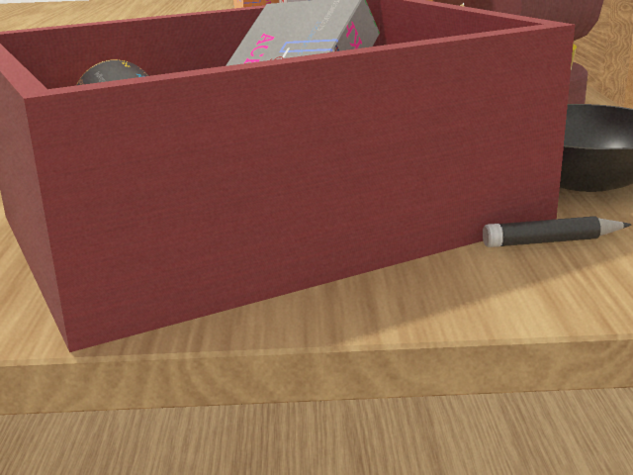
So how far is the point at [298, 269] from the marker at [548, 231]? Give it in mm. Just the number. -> 151
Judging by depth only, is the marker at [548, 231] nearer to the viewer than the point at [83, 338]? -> nope
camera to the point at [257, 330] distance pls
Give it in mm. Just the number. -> 384
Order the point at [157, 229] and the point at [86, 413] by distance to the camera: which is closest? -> point at [157, 229]
